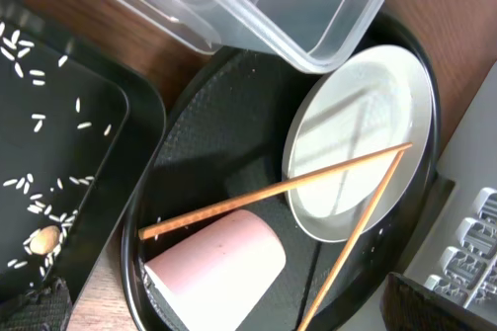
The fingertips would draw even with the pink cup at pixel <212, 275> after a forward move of nine centimetres.
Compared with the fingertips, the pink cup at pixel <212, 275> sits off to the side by one centimetre to the left.
